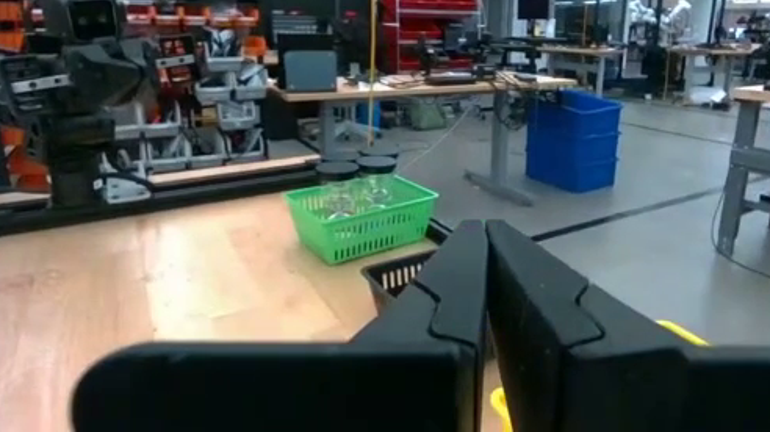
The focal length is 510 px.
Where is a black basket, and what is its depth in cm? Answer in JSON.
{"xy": [390, 274], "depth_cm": 44.0}
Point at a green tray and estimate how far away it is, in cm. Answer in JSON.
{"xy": [370, 234], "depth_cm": 56.5}
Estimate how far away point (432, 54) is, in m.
3.16
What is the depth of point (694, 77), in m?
6.07
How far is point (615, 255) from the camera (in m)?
2.46
